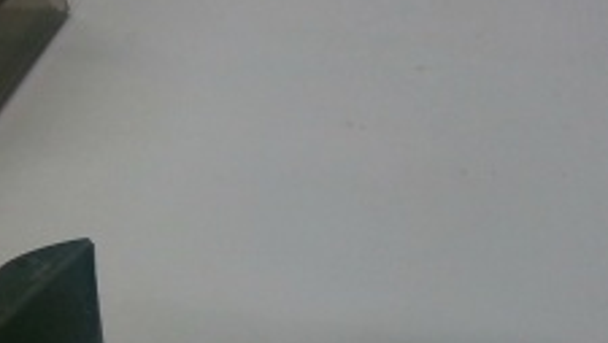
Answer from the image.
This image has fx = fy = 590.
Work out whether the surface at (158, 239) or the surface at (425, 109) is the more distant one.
The surface at (425, 109)
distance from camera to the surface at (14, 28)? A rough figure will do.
0.28 m
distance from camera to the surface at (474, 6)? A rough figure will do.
0.32 m
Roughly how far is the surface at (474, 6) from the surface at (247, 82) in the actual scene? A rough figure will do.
0.13 m
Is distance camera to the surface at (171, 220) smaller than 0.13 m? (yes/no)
No
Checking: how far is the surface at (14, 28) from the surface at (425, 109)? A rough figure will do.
0.19 m
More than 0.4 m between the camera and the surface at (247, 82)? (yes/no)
No
